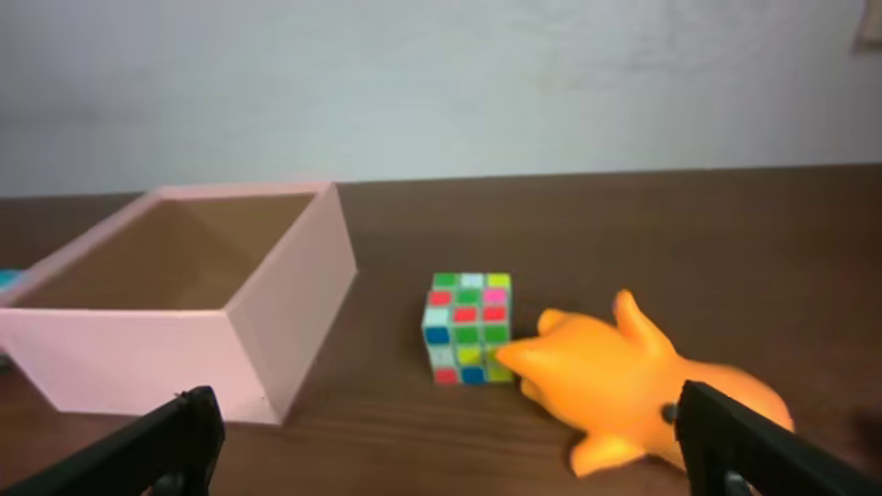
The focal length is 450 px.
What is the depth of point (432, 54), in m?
0.557
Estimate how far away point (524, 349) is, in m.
0.265
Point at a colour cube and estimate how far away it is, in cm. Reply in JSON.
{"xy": [466, 317], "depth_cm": 29.6}
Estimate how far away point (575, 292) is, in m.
0.392
